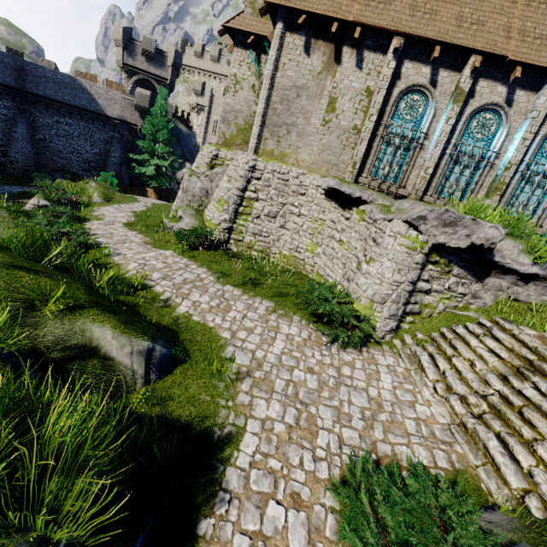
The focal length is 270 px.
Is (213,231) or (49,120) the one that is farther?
(49,120)

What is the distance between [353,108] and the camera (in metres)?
12.0

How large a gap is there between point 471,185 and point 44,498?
15.6 metres

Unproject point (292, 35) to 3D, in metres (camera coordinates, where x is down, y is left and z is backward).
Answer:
(-10.08, -0.81, -11.58)

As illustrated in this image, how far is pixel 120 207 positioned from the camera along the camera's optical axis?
18016 mm

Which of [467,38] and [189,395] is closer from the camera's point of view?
[189,395]

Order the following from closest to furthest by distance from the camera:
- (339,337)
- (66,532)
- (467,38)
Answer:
(66,532)
(339,337)
(467,38)

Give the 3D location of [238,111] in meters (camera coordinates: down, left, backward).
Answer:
(-9.24, 1.97, -15.60)

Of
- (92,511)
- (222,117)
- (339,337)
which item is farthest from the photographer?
(222,117)

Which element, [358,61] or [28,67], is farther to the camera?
[28,67]

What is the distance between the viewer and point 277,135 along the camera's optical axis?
506 inches

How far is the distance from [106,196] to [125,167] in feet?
46.7

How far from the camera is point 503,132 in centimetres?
1123

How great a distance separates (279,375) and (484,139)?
1295 centimetres

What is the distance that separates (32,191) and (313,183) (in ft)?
51.1

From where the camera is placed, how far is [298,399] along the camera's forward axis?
567 centimetres

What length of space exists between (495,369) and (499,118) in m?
10.6

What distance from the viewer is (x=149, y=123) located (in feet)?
88.3

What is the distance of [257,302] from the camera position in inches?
341

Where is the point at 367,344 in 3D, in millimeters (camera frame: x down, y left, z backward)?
(2095, -2806, -8125)

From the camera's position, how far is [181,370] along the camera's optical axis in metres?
5.54

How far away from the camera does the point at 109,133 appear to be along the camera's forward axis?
29.9 metres

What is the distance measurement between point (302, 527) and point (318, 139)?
43.3 ft
